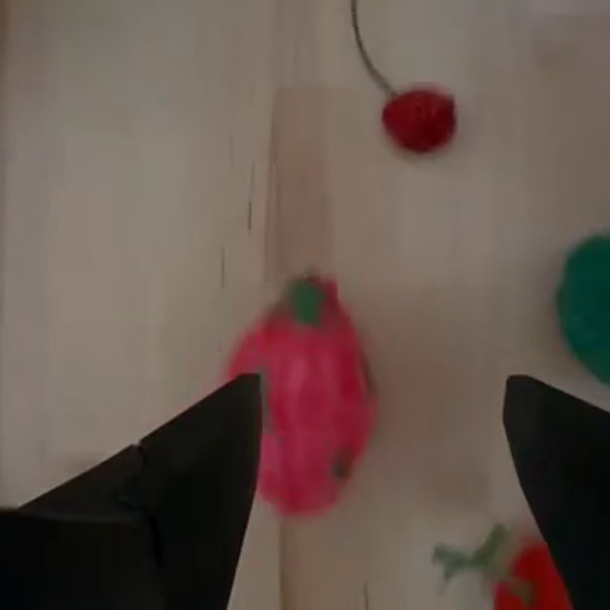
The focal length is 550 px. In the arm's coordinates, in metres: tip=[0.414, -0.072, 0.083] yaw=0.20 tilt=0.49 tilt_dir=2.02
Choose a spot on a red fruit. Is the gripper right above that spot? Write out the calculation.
Red fruit: pixel (299, 348)
Going straight down, the gripper lands at: (395, 394)
Error right in the image ≈ -0.025 m
Error up in the image ≈ 0.014 m
Image right, in the arm's axes = (cos(yaw), sin(yaw)) = (cos(0.20), sin(0.20)) = (0.980, 0.199)
Image up, in the arm's axes = (-sin(yaw), cos(yaw)) = (-0.199, 0.980)
Move = error right × image right + error up × image up = -0.025 × (0.980, 0.199) + 0.014 × (-0.199, 0.980) = (-0.027, 0.009) m
Target = tip + move = (0.414, -0.072) + (-0.027, 0.009) = (0.387, -0.063) m
Distance to move = √((-0.027)² + 0.009²) = 0.028 m
Lined up (within 0.02 m)? 0.028 ≥ 0.02, so no
